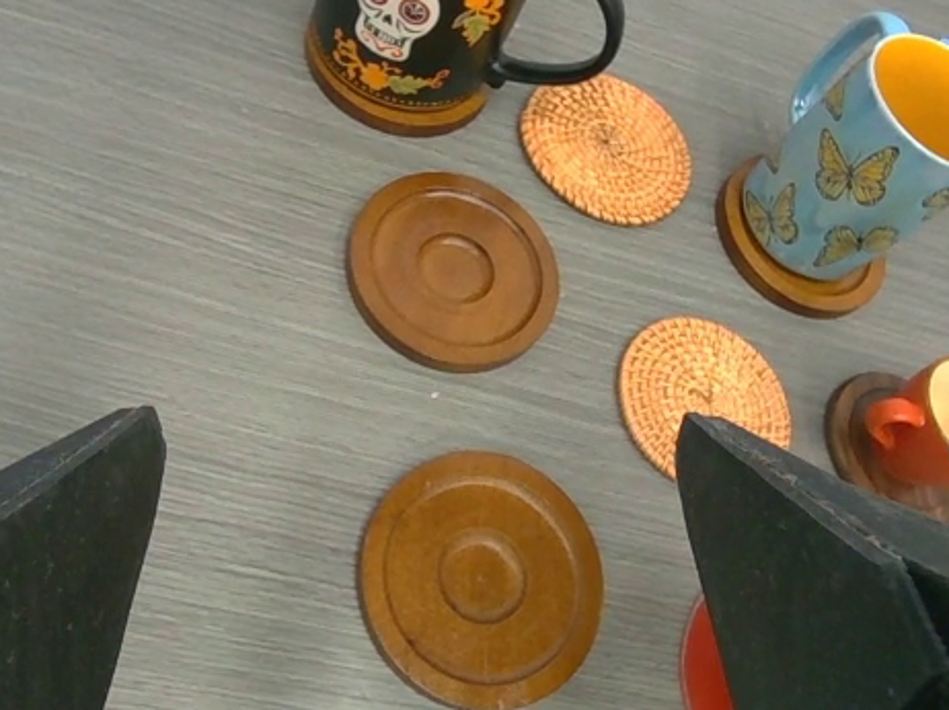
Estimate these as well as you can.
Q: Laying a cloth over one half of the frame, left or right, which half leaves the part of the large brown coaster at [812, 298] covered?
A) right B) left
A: A
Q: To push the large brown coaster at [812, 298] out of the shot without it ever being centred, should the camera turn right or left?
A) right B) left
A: B
